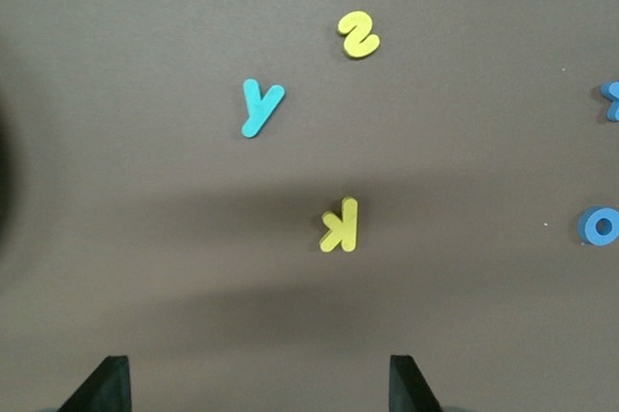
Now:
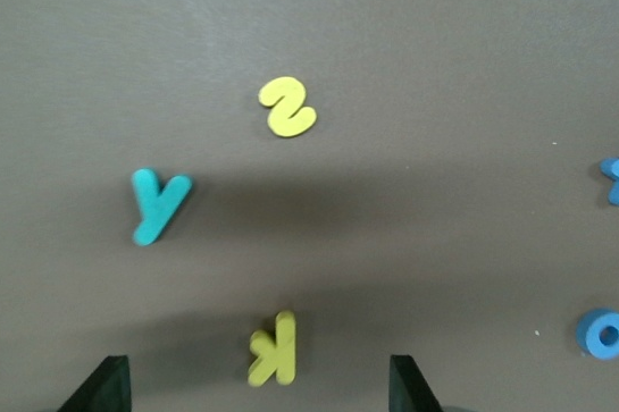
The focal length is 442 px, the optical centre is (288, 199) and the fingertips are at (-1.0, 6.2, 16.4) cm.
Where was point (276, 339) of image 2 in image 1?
[342, 217]
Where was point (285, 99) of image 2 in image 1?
[357, 28]
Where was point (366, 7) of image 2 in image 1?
out of view
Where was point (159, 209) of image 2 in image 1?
[261, 109]
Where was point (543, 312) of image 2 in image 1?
[551, 208]
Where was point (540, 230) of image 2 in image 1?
[549, 140]
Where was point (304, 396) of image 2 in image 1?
[361, 264]
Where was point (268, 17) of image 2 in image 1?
out of view
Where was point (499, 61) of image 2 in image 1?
[521, 3]
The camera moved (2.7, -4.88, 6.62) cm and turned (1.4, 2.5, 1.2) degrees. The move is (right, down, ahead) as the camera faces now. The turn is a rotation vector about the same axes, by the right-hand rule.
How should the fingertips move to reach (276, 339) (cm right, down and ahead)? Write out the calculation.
Same point in image 1: (342, 217)
Lens distortion: small
Corrected for the turn = (342, 217) rotated by (-1.4, -2.5, -1.2) degrees = (323, 227)
Parallax in y = 227 − 339 = -112 px
Pixels from centre = 227 − 199 = 28 px
Depth = (focal length × move down − pixels from centre × move ahead) ÷ parallax = (442 × (-4.88) − 28 × 6.62) ÷ (-112) = (-2156.96 − 185.36) ÷ (-112) = -2342.32 ÷ (-112) = 20.9 cm
Right of the camera = (x − centre x) × depth ÷ focal length = (276 − 288) × 20.9 ÷ 442 = -0.6 cm
Down from the camera = (y − centre y) × depth ÷ focal length = (339 − 199) × 20.9 ÷ 442 = 6.6 cm
Offset = (right, down, depth) − fingertips = (-0.6, 6.6, 20.9) − (-1.0, 6.2, 16.4) = (0.4, 0.4, 4.5) cm
Between the fingers? no
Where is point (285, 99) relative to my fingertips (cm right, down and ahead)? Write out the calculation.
Same point in image 1: (357, 28)
Lens distortion: small
Corrected for the turn = (357, 28) rotated by (-1.4, -2.5, -1.2) degrees = (333, 40)
Parallax in y = 40 − 99 = -59 px
Pixels from centre = 40 − 199 = -159 px
Depth = (focal length × move down − pixels from centre × move ahead) ÷ parallax = (442 × (-4.88) − (-159) × 6.62) ÷ (-59) = (-2156.96 − (-1052.58)) ÷ (-59) = -1104.38 ÷ (-59) = 18.7 cm
Right of the camera = (x − centre x) × depth ÷ focal length = (285 − 288) × 18.7 ÷ 442 = -0.1 cm
Down from the camera = (y − centre y) × depth ÷ focal length = (99 − 199) × 18.7 ÷ 442 = -4.2 cm
Offset = (right, down, depth) − fingertips = (-0.1, -4.2, 18.7) − (-1.0, 6.2, 16.4) = (0.9, -10.4, 2.3) cm
Between the fingers? no
